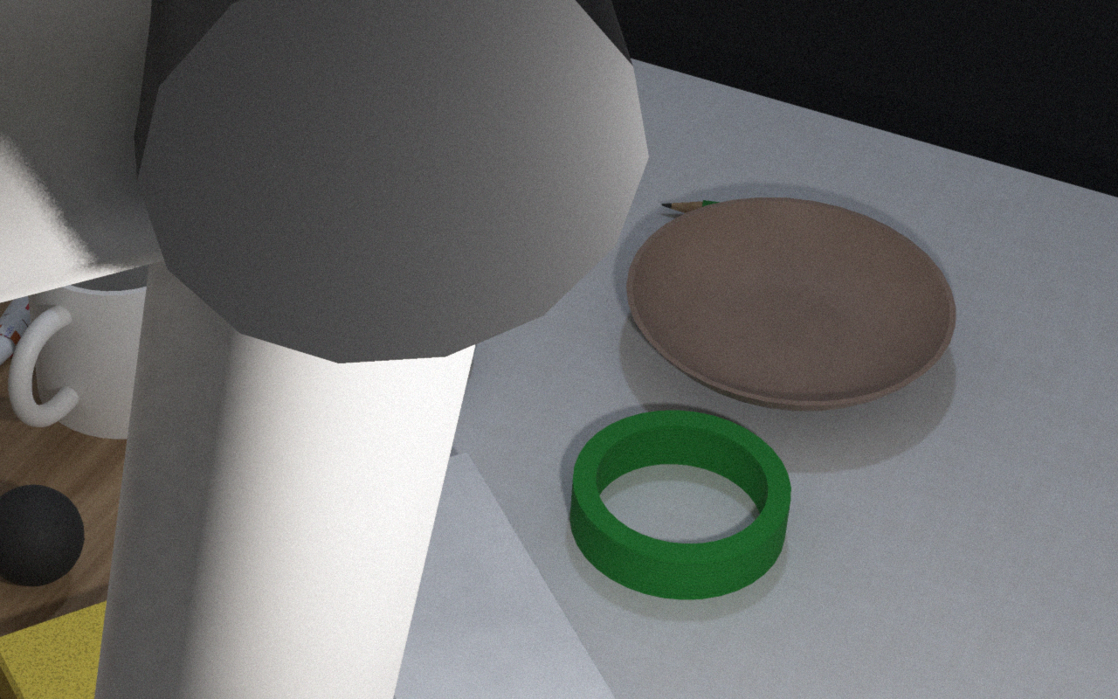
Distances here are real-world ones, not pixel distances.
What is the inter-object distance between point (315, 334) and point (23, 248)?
0.067m

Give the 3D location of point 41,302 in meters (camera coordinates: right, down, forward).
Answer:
(-0.227, -0.021, 1.118)

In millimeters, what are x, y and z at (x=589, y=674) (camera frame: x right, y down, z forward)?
(12, 132, 1032)

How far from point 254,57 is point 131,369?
0.625 meters

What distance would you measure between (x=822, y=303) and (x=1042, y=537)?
7.02 inches

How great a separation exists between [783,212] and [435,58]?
76.0cm

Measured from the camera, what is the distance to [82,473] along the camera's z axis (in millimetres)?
1135

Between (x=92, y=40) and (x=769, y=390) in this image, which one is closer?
(x=92, y=40)

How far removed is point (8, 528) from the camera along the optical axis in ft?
3.454

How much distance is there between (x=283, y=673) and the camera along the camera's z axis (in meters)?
0.664

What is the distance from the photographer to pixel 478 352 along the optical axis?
1.217 m

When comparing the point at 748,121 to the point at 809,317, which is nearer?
the point at 809,317

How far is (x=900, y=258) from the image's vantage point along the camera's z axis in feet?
4.110

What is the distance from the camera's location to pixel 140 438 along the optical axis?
25.46 inches

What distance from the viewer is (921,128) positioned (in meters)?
1.558

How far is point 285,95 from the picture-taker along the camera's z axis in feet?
1.726

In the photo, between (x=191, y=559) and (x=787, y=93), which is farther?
(x=787, y=93)
